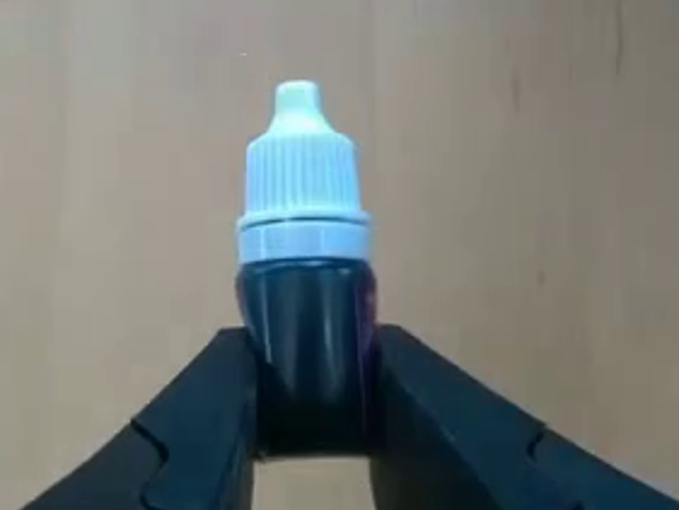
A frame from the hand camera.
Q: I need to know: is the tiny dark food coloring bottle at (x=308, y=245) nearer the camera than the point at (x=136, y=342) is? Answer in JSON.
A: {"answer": true}
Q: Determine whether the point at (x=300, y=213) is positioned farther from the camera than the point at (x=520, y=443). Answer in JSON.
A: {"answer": true}
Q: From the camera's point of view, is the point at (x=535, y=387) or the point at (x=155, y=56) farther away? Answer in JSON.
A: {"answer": "point at (x=155, y=56)"}
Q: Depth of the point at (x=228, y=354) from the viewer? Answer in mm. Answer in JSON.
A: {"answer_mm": 94}
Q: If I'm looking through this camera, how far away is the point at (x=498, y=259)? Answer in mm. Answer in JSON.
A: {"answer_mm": 192}
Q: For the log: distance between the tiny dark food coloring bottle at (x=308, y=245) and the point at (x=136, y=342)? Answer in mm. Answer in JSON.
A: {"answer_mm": 122}
